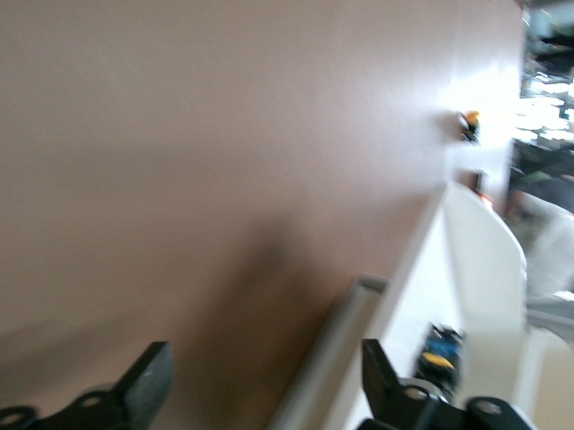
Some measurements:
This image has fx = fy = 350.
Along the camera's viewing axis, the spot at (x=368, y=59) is 43 cm out.
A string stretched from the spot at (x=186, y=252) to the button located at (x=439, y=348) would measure 24 cm.
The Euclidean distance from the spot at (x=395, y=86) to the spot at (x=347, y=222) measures 22 cm.
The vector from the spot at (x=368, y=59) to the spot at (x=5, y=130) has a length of 39 cm.
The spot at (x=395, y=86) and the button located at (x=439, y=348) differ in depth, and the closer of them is the button located at (x=439, y=348).
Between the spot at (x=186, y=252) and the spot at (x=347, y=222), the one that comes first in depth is the spot at (x=186, y=252).
